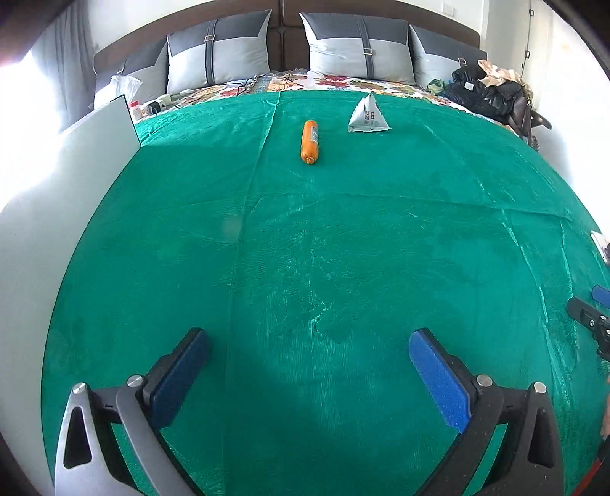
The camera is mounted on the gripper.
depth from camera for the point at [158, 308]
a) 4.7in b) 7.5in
a) 4.7in
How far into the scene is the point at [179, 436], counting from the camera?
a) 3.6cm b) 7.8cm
b) 7.8cm
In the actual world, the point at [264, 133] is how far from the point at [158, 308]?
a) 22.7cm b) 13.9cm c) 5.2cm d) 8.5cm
a) 22.7cm
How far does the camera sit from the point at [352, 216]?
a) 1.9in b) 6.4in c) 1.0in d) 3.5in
b) 6.4in
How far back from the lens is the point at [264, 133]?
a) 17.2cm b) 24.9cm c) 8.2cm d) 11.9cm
b) 24.9cm
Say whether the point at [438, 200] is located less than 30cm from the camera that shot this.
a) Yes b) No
a) Yes
